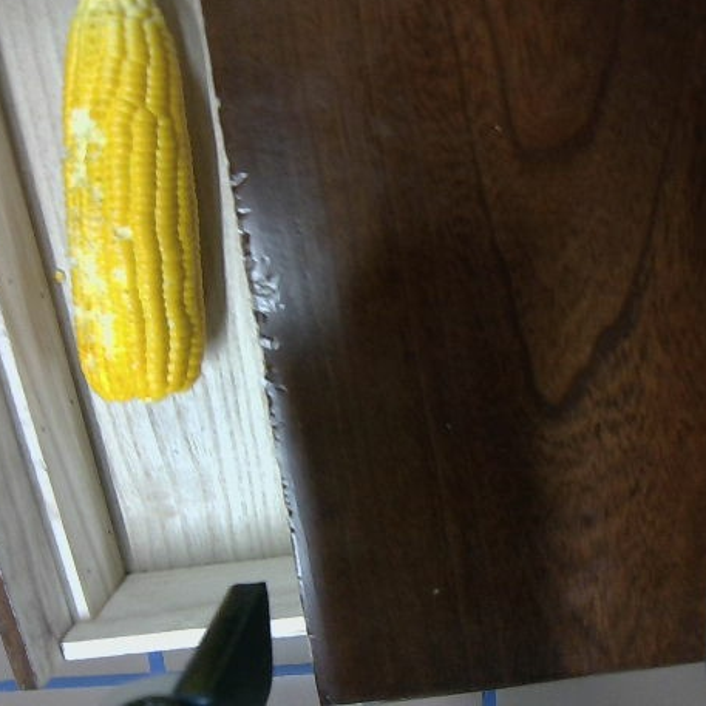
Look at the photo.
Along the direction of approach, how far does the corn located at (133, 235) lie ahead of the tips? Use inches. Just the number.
4.9
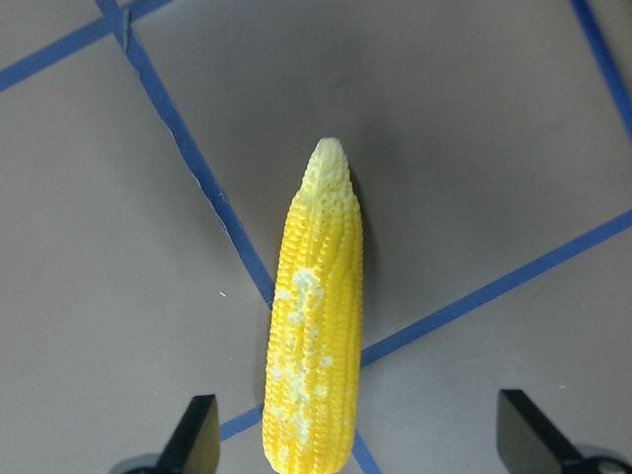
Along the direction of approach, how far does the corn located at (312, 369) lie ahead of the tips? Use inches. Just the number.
2.5
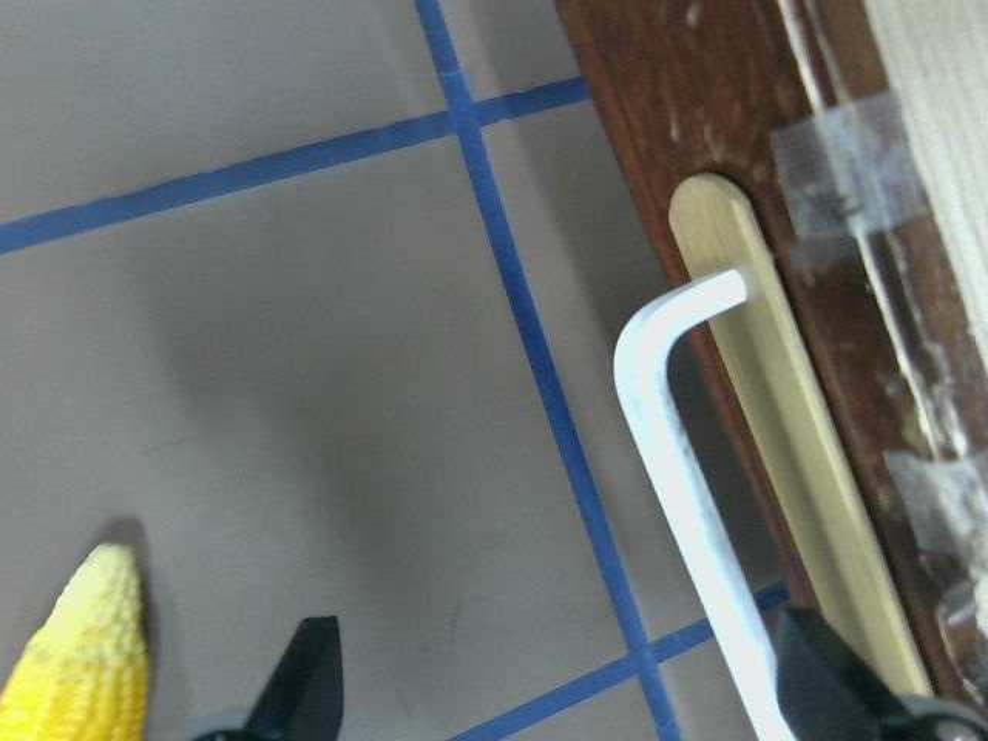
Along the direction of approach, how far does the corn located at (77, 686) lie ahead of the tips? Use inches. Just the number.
2.3
